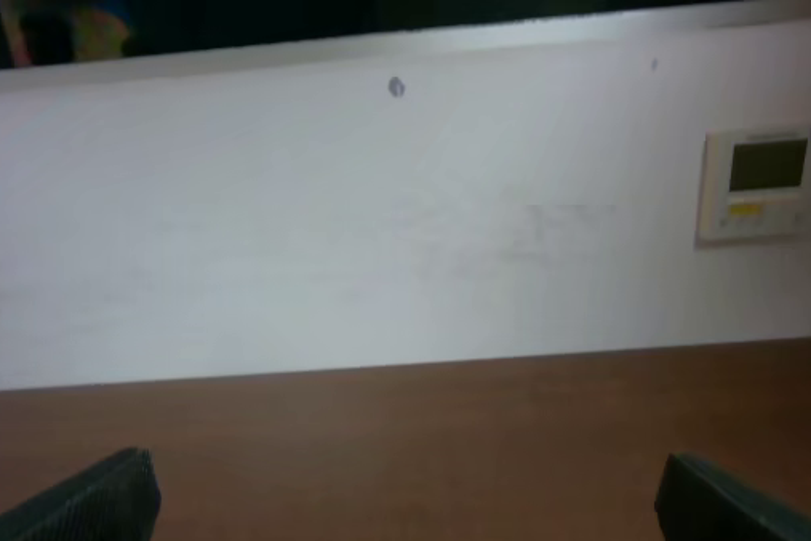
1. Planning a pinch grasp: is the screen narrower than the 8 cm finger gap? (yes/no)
Yes
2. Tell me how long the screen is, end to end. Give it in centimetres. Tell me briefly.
About 7.9 cm, I think.
